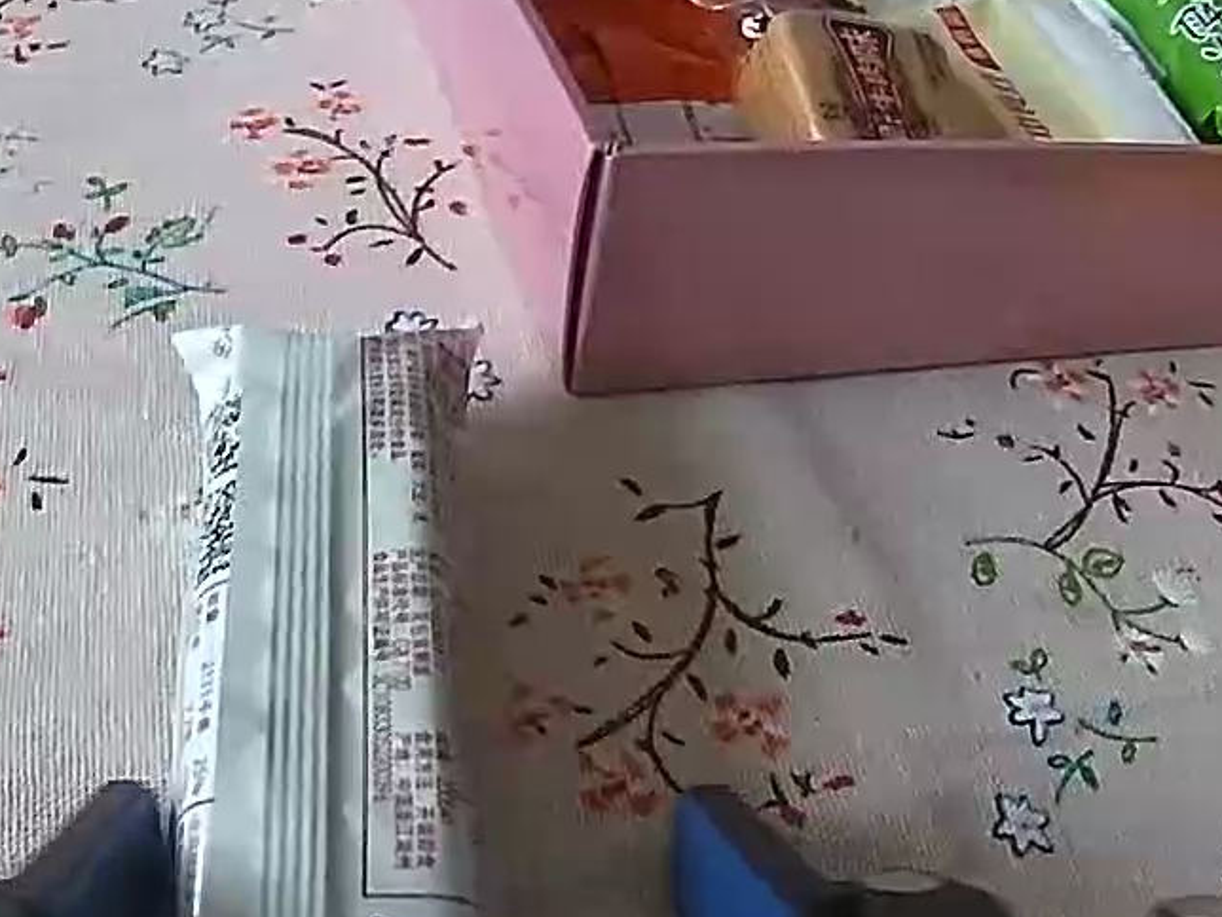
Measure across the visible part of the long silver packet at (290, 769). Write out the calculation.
Real size ≈ 2.7 cm
Endpoints: (177, 768), (460, 771)
Size in the image = √((460 - 177)² + (771 - 768)²) = 283 px
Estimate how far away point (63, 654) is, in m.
0.180
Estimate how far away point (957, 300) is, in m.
0.213
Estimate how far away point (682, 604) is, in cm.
18.8
